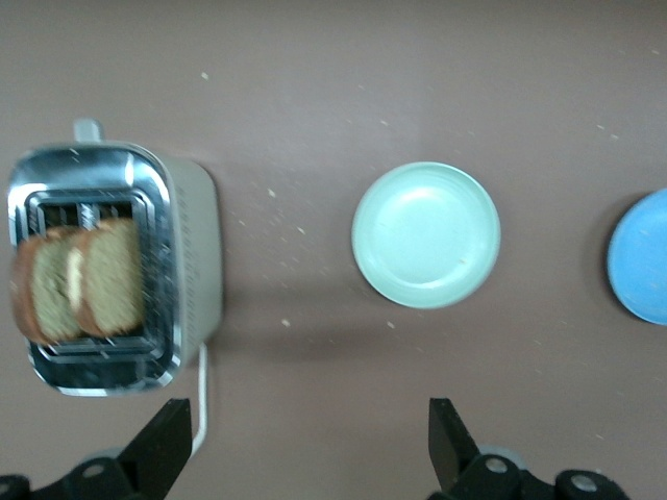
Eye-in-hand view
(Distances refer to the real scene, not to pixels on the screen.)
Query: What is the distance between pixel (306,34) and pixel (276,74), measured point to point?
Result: ~65 millimeters.
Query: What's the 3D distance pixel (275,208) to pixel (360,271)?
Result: ~149 millimeters.
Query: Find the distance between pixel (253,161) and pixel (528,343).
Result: ~482 millimeters.
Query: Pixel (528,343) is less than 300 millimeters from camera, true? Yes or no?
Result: No.
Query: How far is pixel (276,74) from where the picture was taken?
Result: ~541 millimeters.
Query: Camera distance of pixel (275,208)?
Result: ~565 millimeters.
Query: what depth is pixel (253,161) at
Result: ~556 millimeters.
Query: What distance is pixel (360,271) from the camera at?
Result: ~581 millimeters.
